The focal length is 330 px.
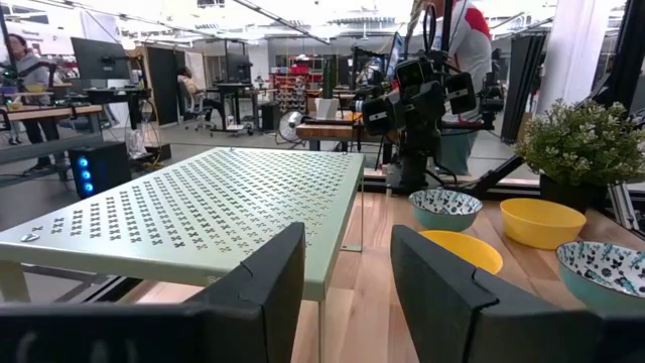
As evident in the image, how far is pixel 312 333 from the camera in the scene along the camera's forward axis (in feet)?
1.079

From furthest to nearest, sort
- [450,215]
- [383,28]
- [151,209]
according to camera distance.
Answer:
[383,28]
[450,215]
[151,209]

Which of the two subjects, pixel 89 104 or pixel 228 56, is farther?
pixel 228 56

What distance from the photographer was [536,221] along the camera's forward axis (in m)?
0.589

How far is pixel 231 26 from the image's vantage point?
4.722m

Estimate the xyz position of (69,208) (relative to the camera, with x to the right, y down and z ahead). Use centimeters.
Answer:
(-21.0, 2.0, 26.5)

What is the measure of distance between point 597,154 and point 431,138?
29.5 cm

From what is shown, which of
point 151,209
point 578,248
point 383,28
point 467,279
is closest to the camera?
point 467,279

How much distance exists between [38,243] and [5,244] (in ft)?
0.068

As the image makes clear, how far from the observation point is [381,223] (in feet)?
2.034

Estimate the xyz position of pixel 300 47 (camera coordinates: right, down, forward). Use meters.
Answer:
(-0.359, -2.021, 4.827)

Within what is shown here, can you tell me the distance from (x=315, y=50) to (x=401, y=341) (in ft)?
16.389

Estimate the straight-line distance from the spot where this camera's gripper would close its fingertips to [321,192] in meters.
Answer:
0.205

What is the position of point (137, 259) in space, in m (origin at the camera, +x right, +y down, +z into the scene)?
(-0.113, 0.045, 0.195)

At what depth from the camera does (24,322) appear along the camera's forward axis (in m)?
0.035

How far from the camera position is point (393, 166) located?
0.840m

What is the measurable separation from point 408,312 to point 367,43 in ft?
16.810

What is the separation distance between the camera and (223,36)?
4.767 metres

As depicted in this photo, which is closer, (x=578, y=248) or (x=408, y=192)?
(x=578, y=248)

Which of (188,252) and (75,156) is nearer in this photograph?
(188,252)

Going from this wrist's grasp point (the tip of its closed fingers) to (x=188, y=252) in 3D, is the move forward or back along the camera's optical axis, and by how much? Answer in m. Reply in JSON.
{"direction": "forward", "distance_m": 0.094}

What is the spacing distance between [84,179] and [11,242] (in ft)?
10.441

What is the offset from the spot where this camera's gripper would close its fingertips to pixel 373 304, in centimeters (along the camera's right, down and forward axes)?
(4.7, 12.1, 27.2)

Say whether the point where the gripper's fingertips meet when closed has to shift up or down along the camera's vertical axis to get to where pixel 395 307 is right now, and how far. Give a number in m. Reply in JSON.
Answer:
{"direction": "down", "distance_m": 0.125}

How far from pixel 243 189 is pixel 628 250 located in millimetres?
483

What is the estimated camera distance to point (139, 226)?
0.237 metres

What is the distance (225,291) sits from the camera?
2.44 inches
